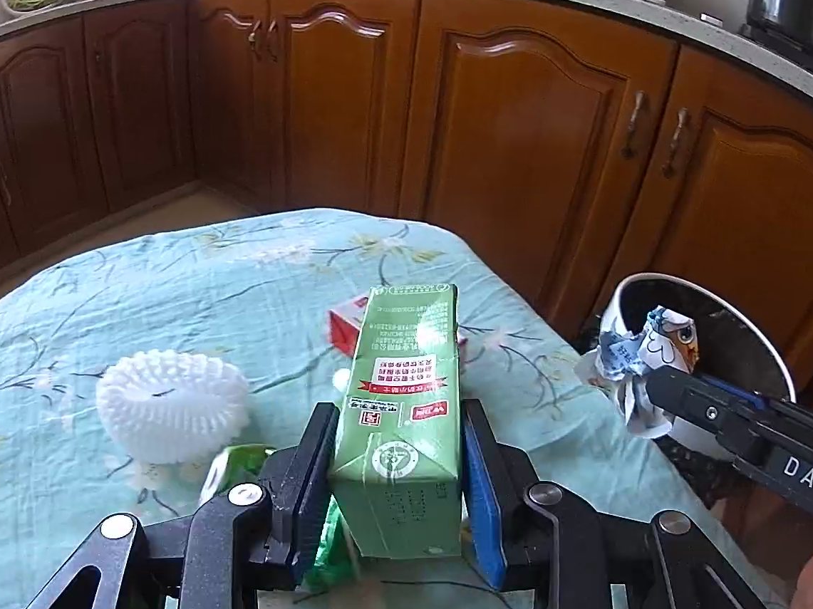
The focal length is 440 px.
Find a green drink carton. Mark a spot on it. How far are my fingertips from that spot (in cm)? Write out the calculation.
Where the fingertips would meet: pixel (392, 416), depth ≈ 13.1 cm
Green drink carton: pixel (392, 474), depth ≈ 9.2 cm
Ahead = object depth - fingertip depth = 9.2 - 13.1 = -3.9 cm
Right of the fingertips ≈ 0.0 cm
Down from the fingertips ≈ 0.4 cm
Straight-line distance = √(ahead² + right² + down²) = √((-3.9)² + 0.0² + 0.4²) = 3.9 cm
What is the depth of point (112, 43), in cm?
94.3
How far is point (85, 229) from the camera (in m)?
1.171
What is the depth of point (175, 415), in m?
0.203
